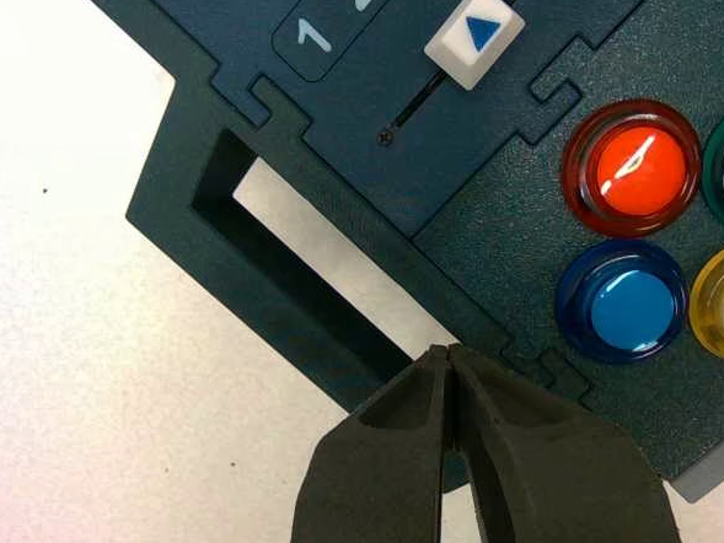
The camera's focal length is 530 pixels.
Seen from the camera, the blue triangle at (476, 35) lies at a depth of 110mm.
From where the picture was taken, pixel (135, 358) is about 257mm away.
Relative to the camera, pixel (236, 291) sits at a depth of 148mm.
The distance between the camera and pixel (32, 313) comes out to 258mm.
Compared with pixel (425, 439), pixel (454, 30) is farther from the lens by 26mm.
